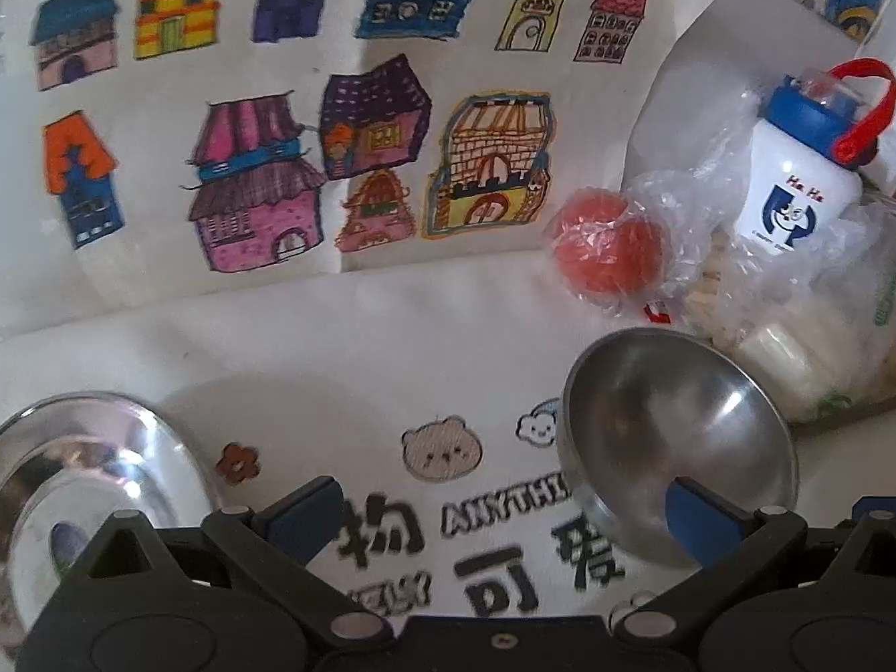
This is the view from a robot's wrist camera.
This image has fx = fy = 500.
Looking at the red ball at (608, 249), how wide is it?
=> Roughly 6.7 centimetres.
